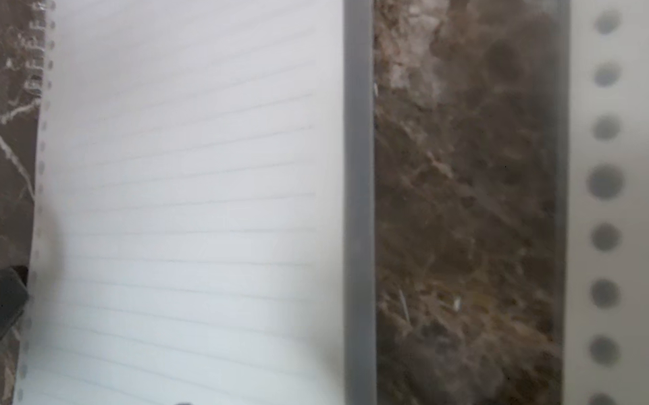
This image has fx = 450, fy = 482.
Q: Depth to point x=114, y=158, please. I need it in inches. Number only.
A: 7.5
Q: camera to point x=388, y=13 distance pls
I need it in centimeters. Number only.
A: 12.0
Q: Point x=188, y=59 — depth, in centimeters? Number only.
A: 16.6
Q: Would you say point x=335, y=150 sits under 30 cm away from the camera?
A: yep
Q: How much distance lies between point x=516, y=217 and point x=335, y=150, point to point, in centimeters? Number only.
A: 5.0
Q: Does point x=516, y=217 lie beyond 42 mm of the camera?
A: yep
